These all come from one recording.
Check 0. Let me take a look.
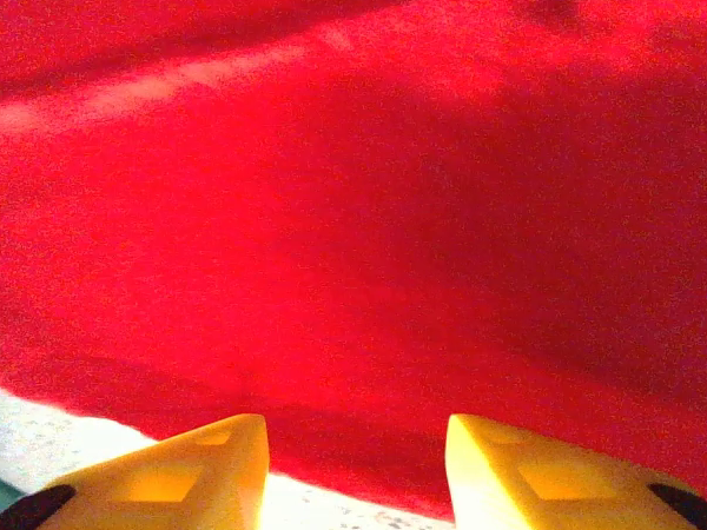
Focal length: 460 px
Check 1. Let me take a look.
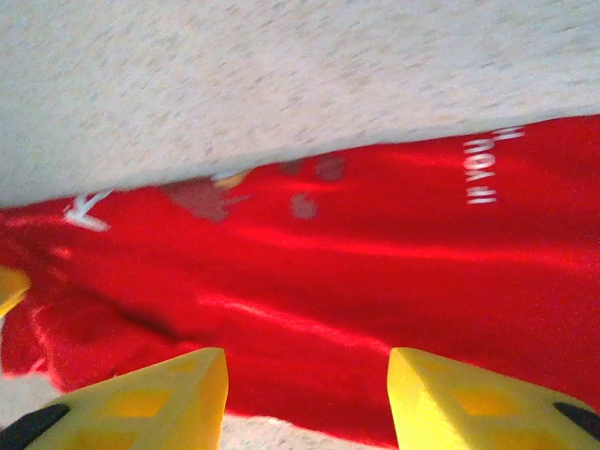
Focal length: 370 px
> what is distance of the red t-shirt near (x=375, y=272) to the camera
Roughly 21.4 cm
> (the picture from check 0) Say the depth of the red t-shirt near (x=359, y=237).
Roughly 11.3 cm
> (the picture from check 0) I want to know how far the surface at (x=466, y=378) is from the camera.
Roughly 11.8 cm
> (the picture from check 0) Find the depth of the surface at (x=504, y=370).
Roughly 11.3 cm
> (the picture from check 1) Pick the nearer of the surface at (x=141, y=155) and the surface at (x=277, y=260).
The surface at (x=277, y=260)
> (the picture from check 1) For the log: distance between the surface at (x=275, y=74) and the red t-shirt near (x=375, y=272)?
Roughly 13.7 cm
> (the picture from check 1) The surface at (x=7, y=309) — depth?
Roughly 28.3 cm
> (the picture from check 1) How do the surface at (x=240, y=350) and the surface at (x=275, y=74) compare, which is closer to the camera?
The surface at (x=275, y=74)
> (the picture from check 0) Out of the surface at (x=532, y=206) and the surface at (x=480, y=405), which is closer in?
The surface at (x=532, y=206)
